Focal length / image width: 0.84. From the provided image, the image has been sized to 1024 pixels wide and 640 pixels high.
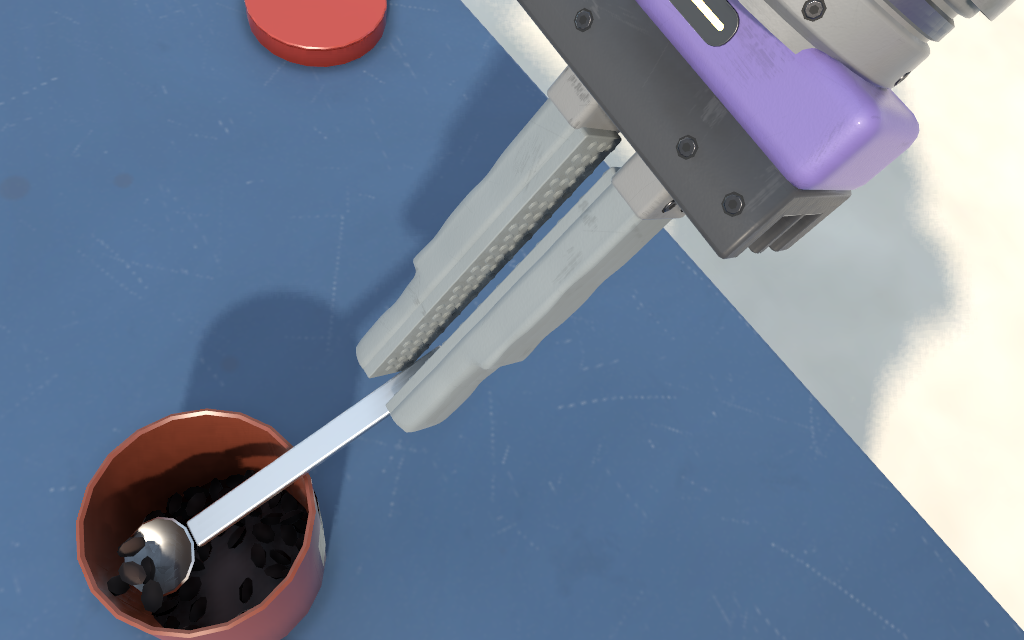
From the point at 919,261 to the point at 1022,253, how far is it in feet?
0.629

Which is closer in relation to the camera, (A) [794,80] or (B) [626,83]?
(A) [794,80]

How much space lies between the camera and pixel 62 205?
37.5 cm

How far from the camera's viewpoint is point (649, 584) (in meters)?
0.342

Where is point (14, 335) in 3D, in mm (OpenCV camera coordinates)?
(-200, 6, 347)

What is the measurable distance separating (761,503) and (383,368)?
7.59 inches

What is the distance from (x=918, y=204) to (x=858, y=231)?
0.133m

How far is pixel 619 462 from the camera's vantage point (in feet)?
1.189

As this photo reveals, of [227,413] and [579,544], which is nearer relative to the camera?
[227,413]

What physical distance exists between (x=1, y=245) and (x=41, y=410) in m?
0.078

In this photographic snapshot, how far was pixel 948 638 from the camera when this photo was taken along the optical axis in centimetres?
35.1

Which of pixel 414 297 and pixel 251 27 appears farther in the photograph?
pixel 251 27

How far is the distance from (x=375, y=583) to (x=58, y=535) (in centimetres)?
11.8

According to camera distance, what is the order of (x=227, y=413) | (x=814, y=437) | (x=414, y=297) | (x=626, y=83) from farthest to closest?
(x=814, y=437) → (x=227, y=413) → (x=414, y=297) → (x=626, y=83)

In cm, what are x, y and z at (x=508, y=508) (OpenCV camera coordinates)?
(-0.1, 7.6, 34.7)

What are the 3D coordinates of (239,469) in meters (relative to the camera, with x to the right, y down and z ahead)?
(-0.103, 0.056, 0.324)

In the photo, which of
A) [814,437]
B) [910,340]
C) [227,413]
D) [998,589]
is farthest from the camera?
[910,340]

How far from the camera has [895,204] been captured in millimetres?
1412

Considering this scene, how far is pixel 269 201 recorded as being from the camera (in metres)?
0.391

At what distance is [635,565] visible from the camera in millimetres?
345

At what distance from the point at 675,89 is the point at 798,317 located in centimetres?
118.5

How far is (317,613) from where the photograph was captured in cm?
31.9

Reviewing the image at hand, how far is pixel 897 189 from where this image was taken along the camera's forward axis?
1.427 meters
